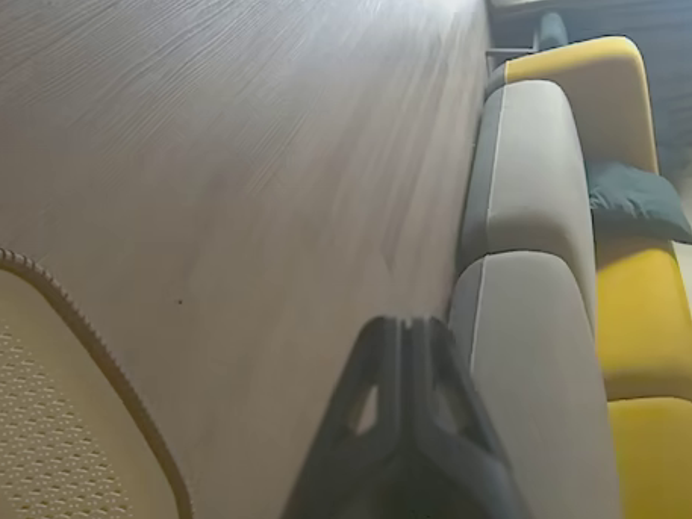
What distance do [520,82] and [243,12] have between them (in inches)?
76.72

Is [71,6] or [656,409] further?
[656,409]

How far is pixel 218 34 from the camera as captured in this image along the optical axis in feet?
3.373

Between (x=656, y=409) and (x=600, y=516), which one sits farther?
(x=656, y=409)

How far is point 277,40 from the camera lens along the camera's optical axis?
1.204 m

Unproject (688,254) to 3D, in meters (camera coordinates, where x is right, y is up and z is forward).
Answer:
(1.456, 0.019, 3.024)

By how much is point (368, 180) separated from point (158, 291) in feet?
2.448

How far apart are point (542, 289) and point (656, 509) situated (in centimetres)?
64.2

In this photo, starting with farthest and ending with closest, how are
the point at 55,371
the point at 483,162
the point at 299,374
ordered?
the point at 483,162 > the point at 299,374 > the point at 55,371

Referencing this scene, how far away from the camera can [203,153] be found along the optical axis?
3.106 ft

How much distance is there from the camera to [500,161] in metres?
2.314

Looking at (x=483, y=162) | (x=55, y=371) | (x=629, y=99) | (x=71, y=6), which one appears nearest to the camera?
(x=55, y=371)

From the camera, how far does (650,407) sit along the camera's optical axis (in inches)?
81.47

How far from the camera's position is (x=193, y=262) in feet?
2.925

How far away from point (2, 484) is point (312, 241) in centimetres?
69.1

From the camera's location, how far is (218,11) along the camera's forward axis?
1.039m

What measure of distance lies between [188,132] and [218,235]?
132mm

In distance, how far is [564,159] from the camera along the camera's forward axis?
90.08 inches

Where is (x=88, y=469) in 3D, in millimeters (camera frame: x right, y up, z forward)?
(-188, -154, 565)

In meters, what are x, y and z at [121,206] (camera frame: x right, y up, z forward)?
(-0.229, 0.055, 0.788)

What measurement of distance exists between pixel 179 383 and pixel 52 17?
39.6 cm

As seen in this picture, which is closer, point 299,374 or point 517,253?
point 299,374

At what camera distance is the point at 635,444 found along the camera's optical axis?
1976 mm
